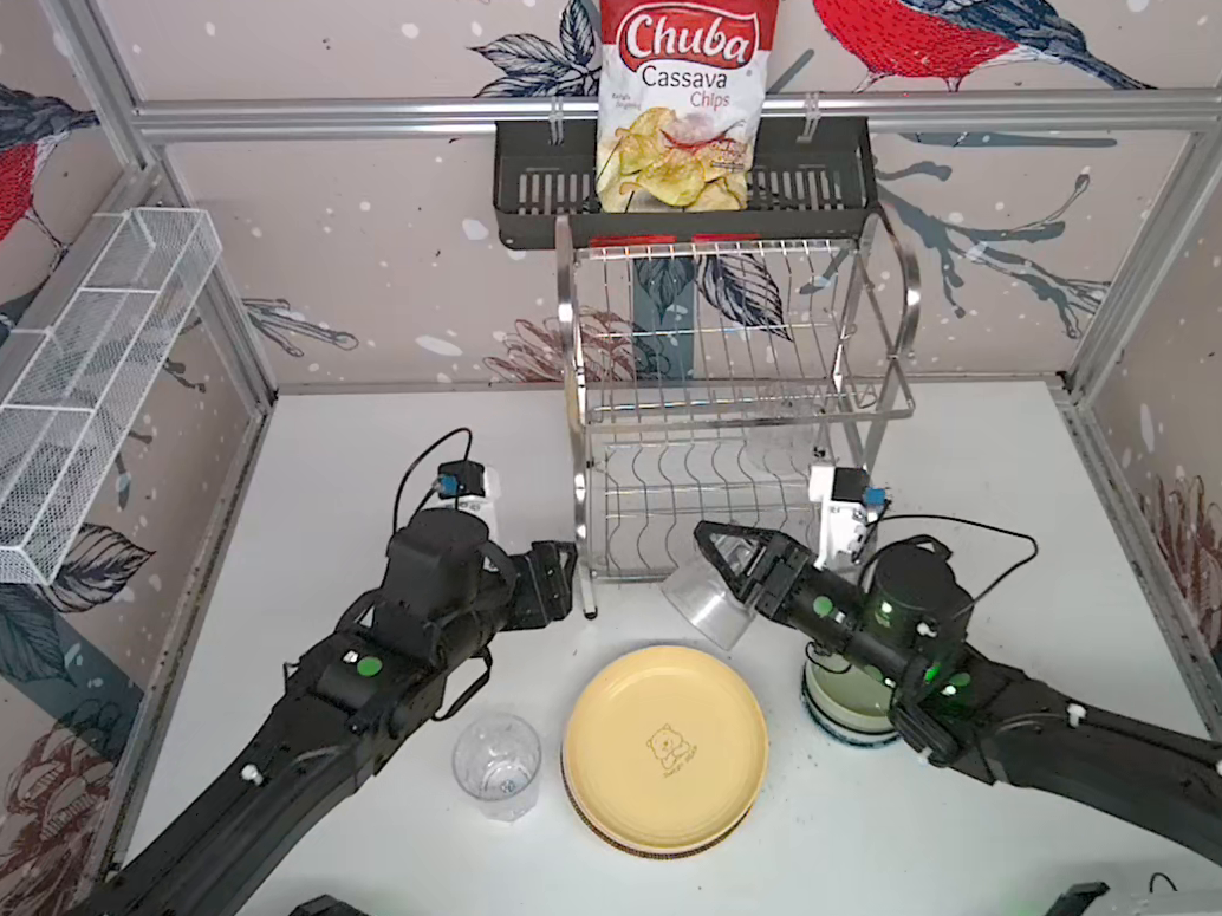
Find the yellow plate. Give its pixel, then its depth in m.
(664, 749), 0.862 m
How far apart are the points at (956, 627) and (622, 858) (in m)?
0.393
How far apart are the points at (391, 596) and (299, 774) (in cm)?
13.2
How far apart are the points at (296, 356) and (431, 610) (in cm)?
78.0
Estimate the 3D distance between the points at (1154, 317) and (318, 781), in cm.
113.6
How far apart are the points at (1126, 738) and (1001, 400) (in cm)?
76.0
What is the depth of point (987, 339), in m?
1.226
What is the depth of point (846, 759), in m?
0.885
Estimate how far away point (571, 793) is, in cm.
82.4
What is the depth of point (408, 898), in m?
0.811
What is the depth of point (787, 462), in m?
1.080
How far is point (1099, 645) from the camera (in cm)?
96.7
